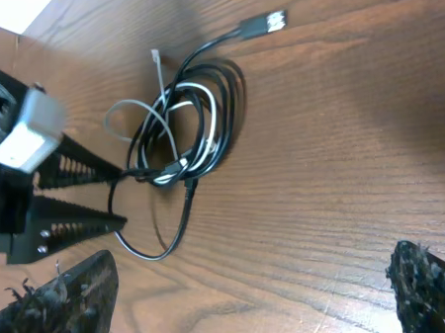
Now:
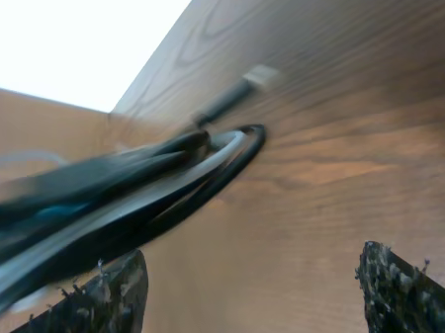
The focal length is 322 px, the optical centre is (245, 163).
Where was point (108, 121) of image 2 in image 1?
[18, 42]
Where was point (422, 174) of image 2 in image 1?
[262, 83]
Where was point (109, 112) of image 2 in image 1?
[20, 33]
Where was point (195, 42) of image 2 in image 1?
out of view
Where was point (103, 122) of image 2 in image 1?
[13, 43]
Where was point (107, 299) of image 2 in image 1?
on the gripper
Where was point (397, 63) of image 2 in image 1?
[260, 7]
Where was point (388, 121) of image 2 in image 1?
[249, 47]
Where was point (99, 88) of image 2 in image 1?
[9, 4]
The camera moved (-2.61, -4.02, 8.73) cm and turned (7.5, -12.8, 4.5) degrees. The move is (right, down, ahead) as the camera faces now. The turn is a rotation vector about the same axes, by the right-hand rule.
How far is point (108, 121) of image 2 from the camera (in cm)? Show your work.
Match in image 1: (18, 42)
Lens distortion: small
With the camera's turn undone = (18, 42) rotated by (-7.5, 12.8, -4.5) degrees = (112, 112)
Disparity in y = 112 - 121 = -9 px, too small to triangulate
Depth by eye ≈ 92.9 cm
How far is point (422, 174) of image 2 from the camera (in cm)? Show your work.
Match in image 1: (262, 83)
Lens distortion: small
With the camera's turn undone = (262, 83) rotated by (-7.5, 12.8, -4.5) degrees = (330, 121)
Disparity in x = 330 - 422 = -92 px
Pixels from centre = 330 - 245 = 85 px
Depth = (focal length × move right - pixels from centre × move ahead) / disparity = (322 × (-2.61) - 85 × 8.73) / (-92) = (-840.42 - 742.05) / (-92) = -1582.47 / (-92) = 17.2 cm
